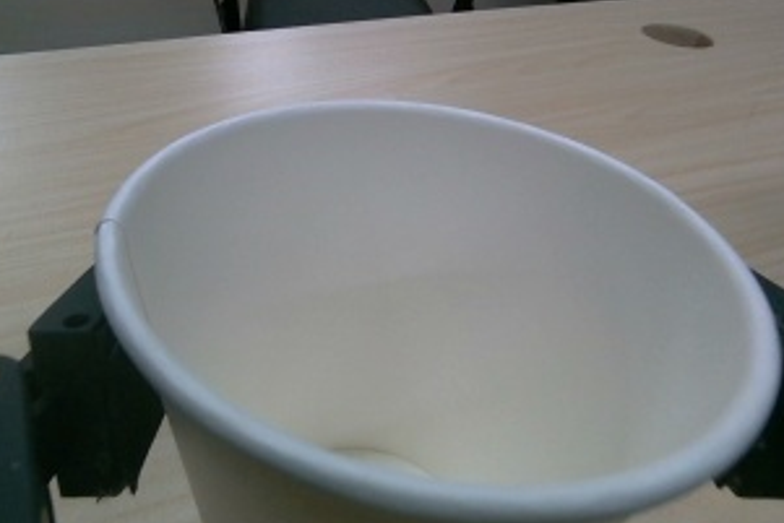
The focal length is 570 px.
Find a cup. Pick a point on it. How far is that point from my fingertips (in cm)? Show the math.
Where the fingertips would meet: at (392, 251), depth ≈ 11.4 cm
Cup: at (441, 323), depth ≈ 10.4 cm
Ahead = object depth - fingertip depth = 10.4 - 11.4 = -1.0 cm
Right of the fingertips ≈ 0.8 cm
Down from the fingertips ≈ 1.3 cm
Total distance = √(ahead² + right² + down²) = √((-1.0)² + 0.8² + 1.3²) = 1.8 cm
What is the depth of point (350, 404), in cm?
11.4
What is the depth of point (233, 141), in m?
0.09
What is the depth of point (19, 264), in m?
0.19
